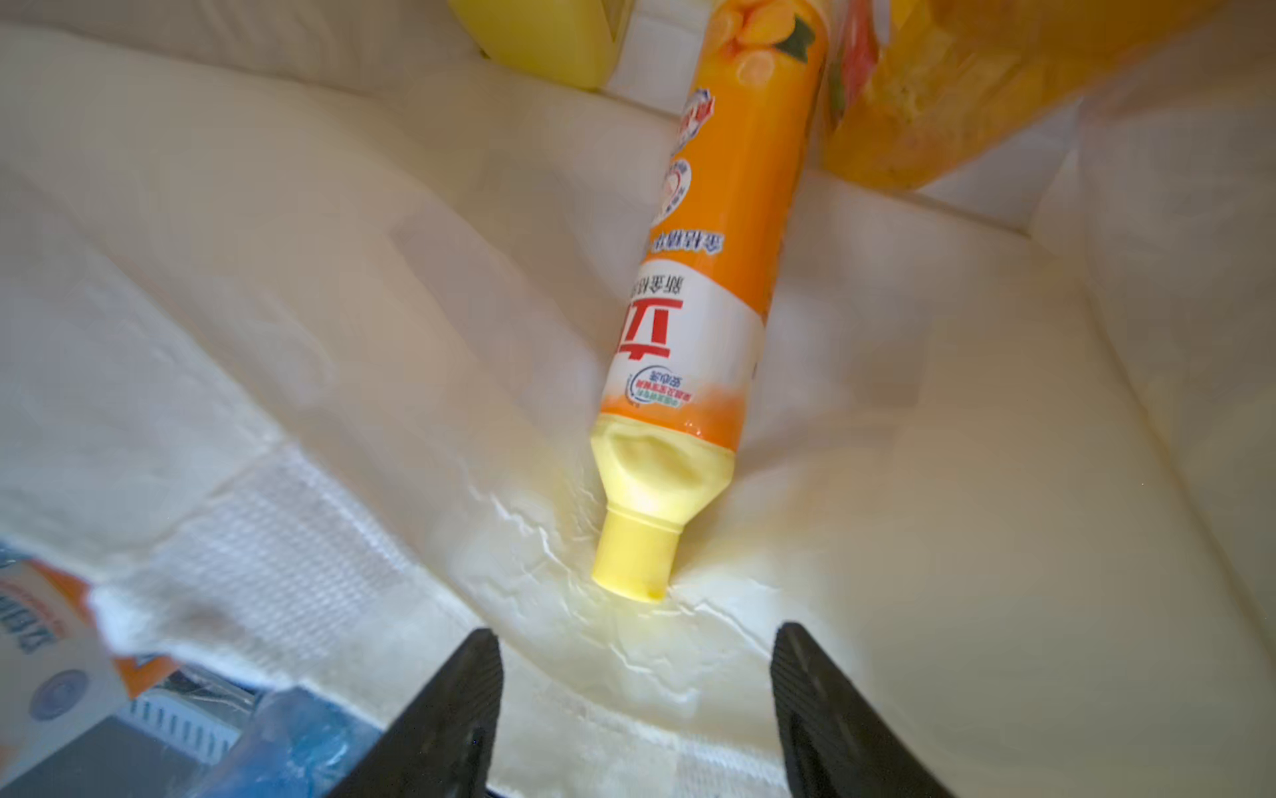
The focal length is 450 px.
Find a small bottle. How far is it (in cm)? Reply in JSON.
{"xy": [555, 40], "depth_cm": 19.5}
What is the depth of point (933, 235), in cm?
21.5
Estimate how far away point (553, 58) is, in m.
0.210
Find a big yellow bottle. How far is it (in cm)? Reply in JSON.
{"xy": [688, 350], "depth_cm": 15.1}
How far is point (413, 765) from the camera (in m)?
0.060
